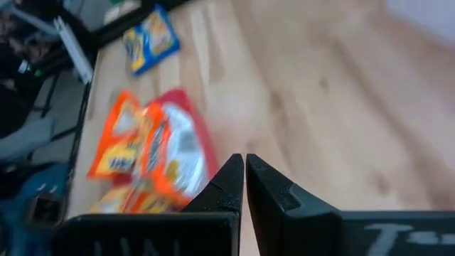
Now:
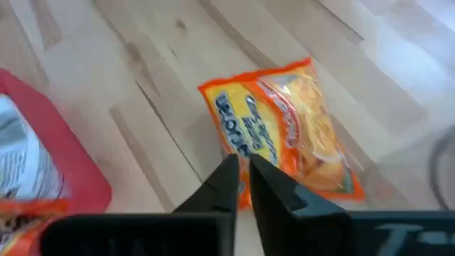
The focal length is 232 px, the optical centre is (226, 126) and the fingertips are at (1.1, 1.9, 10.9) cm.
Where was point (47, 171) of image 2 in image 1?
[202, 180]
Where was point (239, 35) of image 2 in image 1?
[381, 102]
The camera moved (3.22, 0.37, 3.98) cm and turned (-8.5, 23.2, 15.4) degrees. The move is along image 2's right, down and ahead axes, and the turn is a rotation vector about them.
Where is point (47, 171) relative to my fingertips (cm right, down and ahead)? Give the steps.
In image 1: (202, 180)
Lens distortion: small
Without the rotation = (202, 180) rotated by (8.5, -23.2, -15.4) degrees = (113, 167)
Shift in x = 113 - 47 = 66 px
Pixels from centre = 113 - 226 = -113 px
Depth = (focal length * move right - pixels from centre * move ahead) / shift = (232 * 3.22 - (-113) * 3.98) / 66 = (747.04 - (-449.74)) / 66 = 1196.78 / 66 = 18.1 cm
Right of the camera: about -14.2 cm
Down from the camera: about 3.5 cm
Offset = (right, down, depth) - fingertips = (-14.2, 3.5, 18.1) - (1.1, 1.9, 10.9) = (-15.3, 1.6, 7.2) cm
Would the fingertips close on that exact spot? no
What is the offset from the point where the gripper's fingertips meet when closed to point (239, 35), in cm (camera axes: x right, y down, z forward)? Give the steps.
In image 1: (381, 102)
Lens distortion: small, but there's too little parallax to triangulate reliably
Depth by eye: about 26.9 cm
Right of the camera = (x - centre x) * depth / focal length = (239 - 226) * 26.9 / 232 = 1.5 cm
Down from the camera = (y - centre y) * depth / focal length = (35 - 126) * 26.9 / 232 = -10.6 cm
Offset = (right, down, depth) - fingertips = (1.5, -10.6, 26.9) - (1.1, 1.9, 10.9) = (0.4, -12.5, 16.0) cm
Would the fingertips close on that exact spot? no
